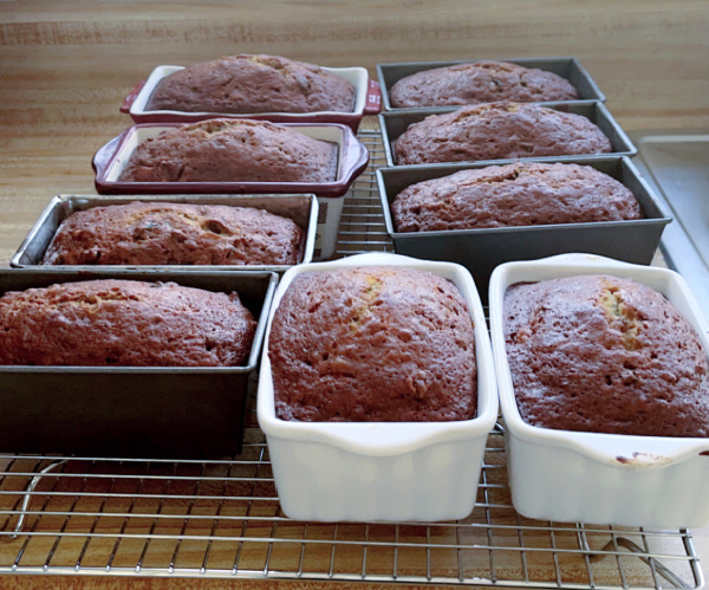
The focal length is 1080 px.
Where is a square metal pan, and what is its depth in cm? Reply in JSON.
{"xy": [79, 202], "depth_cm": 57.4}
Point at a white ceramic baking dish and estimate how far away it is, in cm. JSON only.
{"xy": [322, 189], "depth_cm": 58.1}
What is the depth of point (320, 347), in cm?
45.9
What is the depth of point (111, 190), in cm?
58.7
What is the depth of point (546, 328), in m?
0.468
